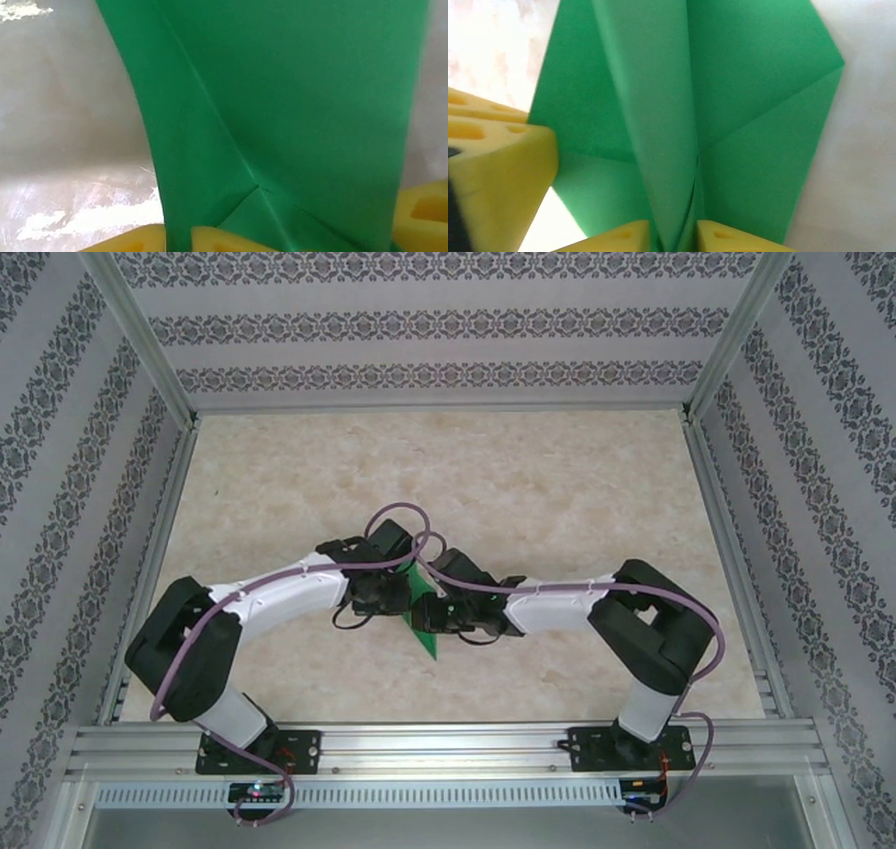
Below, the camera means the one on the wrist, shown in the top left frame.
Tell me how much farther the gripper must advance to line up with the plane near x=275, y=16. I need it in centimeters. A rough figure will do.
4 centimeters
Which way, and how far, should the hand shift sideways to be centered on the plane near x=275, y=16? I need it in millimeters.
24 millimeters right
